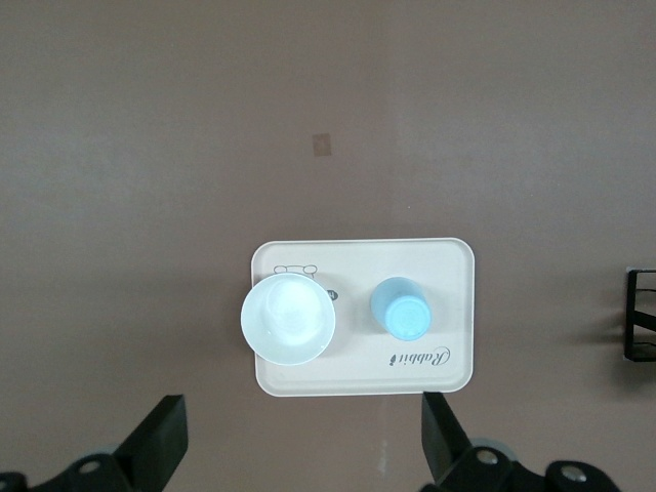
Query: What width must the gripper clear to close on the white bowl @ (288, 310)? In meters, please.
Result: about 0.119 meters
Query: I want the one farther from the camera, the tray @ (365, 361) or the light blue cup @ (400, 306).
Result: the tray
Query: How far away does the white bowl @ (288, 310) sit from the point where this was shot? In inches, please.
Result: about 21.3 inches
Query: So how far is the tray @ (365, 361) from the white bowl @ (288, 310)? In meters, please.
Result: about 0.133 meters
